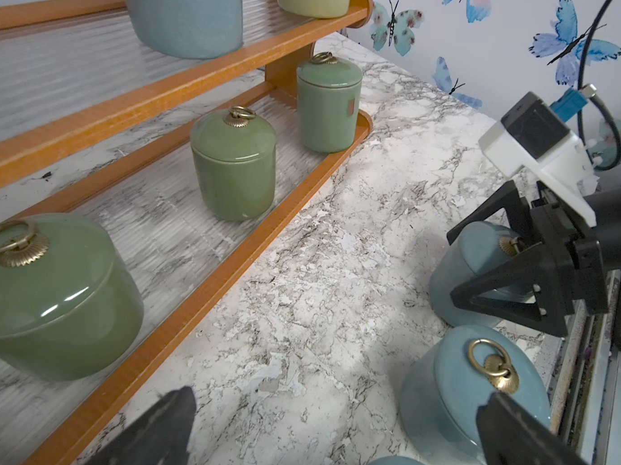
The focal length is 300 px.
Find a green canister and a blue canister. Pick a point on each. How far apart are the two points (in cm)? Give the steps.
Green canister: pixel (37, 290), depth ≈ 15.3 cm
Blue canister: pixel (475, 364), depth ≈ 18.4 cm
Difference in the image plane ≈ 24.1 cm
Depth difference = 18.4 − 15.3 = 3.1 cm
Total distance = √(difference in the image plane² + depth difference²) = √(24.1² + 3.1²) = 24.3 cm
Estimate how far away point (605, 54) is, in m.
0.524
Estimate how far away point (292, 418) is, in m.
0.227
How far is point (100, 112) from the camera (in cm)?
15.5
